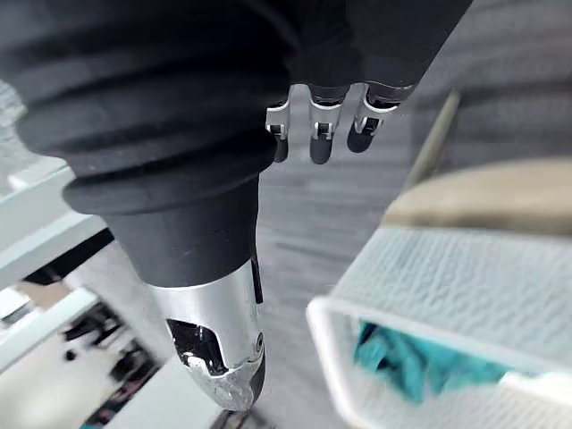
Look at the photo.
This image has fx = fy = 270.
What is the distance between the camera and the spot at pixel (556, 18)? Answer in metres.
0.408 metres.
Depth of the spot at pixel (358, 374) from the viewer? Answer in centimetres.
36.8 centimetres.
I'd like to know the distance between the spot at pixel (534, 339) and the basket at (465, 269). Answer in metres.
0.061 metres.
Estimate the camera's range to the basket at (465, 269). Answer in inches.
8.3 inches.
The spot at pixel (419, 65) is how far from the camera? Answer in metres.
0.087 metres.
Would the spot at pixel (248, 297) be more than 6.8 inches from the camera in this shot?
No.
